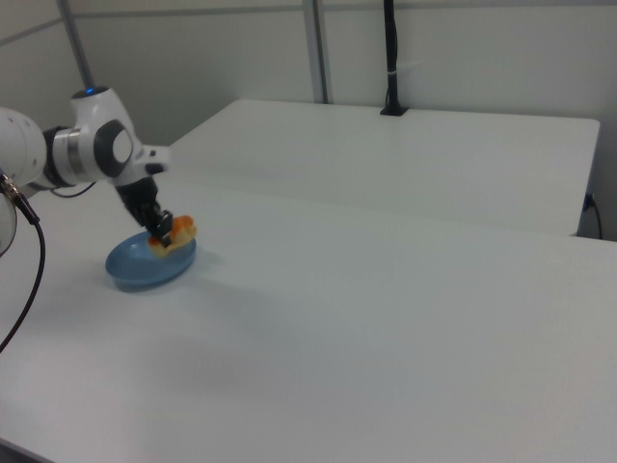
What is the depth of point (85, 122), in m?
0.994
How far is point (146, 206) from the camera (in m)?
1.170
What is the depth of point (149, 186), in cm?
114.9
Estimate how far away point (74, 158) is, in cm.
97.4
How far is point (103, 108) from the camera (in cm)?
101.7
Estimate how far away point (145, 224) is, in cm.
122.0
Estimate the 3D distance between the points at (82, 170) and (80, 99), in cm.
12.9
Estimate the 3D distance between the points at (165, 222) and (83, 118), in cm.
26.3
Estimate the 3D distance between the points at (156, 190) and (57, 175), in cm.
21.7
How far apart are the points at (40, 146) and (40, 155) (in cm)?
1.3
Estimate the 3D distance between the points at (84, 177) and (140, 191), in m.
0.152
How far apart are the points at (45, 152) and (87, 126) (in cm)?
20.0
